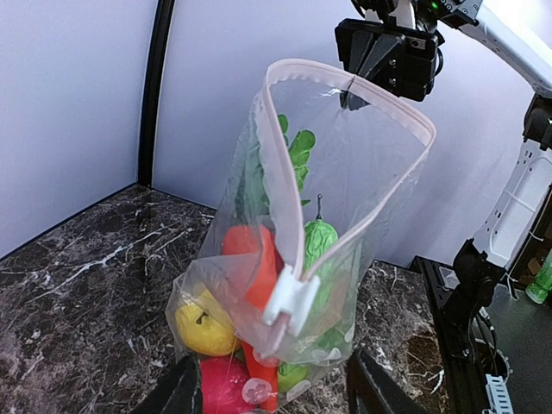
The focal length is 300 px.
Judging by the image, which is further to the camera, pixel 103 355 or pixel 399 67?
pixel 103 355

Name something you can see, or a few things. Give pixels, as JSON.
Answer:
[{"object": "yellow toy lemon", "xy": [205, 323]}, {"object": "small white plastic slider", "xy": [291, 304]}, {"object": "round red toy fruit", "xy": [224, 388]}, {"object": "thin pinkish zipper strip", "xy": [275, 172]}]

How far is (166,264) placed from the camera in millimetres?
456

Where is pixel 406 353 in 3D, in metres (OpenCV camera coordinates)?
(0.205, 0.215, 0.372)

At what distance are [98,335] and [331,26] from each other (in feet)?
2.176

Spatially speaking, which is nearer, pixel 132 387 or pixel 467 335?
pixel 132 387

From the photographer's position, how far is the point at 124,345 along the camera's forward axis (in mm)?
301

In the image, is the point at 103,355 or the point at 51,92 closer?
the point at 103,355

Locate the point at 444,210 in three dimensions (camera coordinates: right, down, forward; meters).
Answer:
(0.401, 0.004, 0.594)

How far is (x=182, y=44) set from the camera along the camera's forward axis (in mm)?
607

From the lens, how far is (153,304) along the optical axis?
0.373 meters

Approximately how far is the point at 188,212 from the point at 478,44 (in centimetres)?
72.3

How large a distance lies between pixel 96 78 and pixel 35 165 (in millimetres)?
211

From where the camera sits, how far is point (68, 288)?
13.72 inches

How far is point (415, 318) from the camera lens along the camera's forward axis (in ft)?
1.463

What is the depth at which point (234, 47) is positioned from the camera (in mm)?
584

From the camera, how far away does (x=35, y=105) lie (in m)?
0.368

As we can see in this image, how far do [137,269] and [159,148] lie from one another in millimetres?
396
